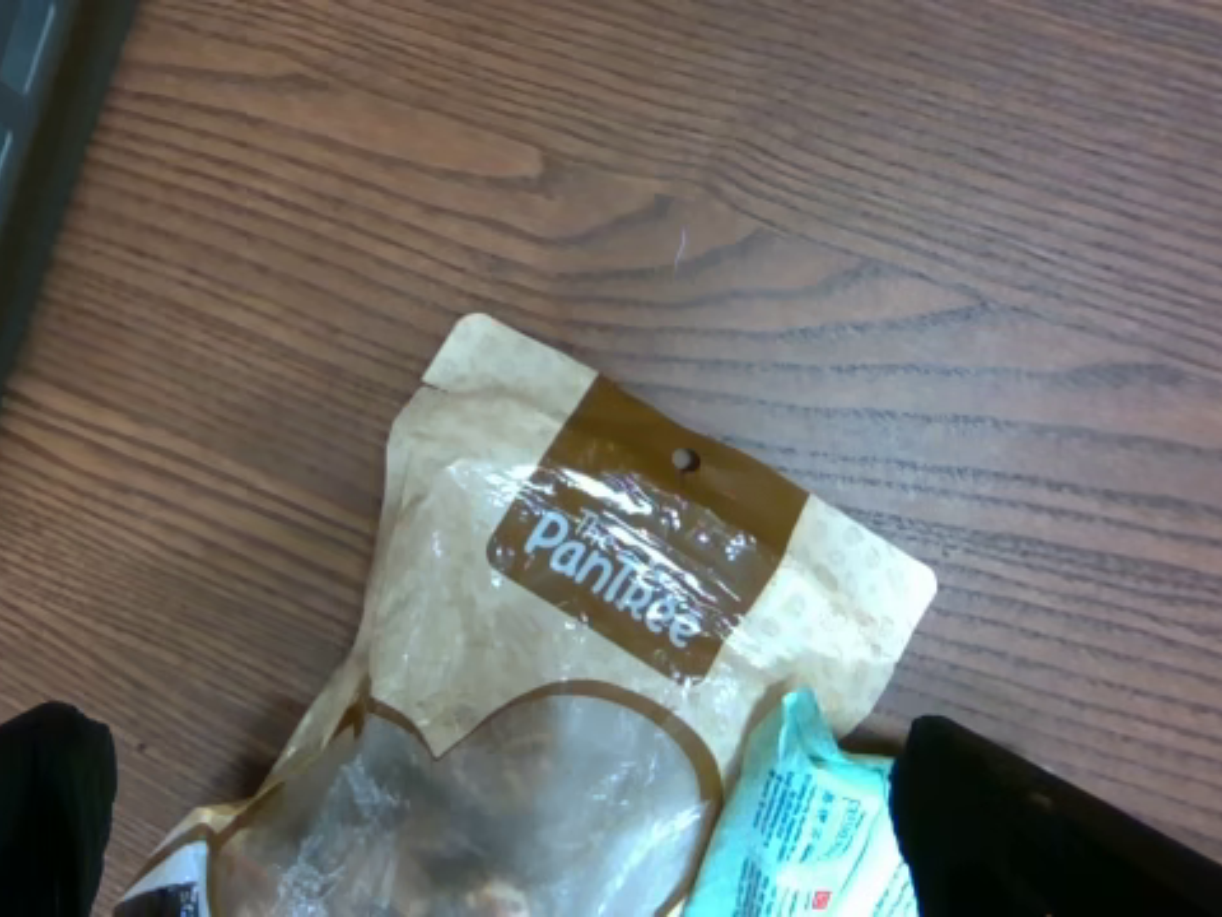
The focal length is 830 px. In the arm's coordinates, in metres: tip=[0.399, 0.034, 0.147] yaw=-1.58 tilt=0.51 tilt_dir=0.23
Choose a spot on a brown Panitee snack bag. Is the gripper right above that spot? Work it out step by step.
Brown Panitee snack bag: pixel (619, 587)
Spot straight below the gripper: (552, 606)
Gap right in the image ≈ 0.018 m
Gap up in the image ≈ 0.005 m
Image right, in the arm's axes = (cos(yaw), sin(yaw)) = (cos(-1.58), sin(-1.58)) = (-0.009, -1.000)
Image up, in the arm's axes = (-sin(yaw), cos(yaw)) = (1.000, -0.009)
Move = gap right × image right + gap up × image up = 0.018 × (-0.009, -1.000) + 0.005 × (1.000, -0.009) = (0.005, -0.018) m
New position = tip + move = (0.399, 0.034) + (0.005, -0.018) = (0.404, 0.016) m
Length of the move = √(0.005² + (-0.018)²) = 0.019 m
Lined up (within 0.02 m)? 0.019 < 0.02, so yes
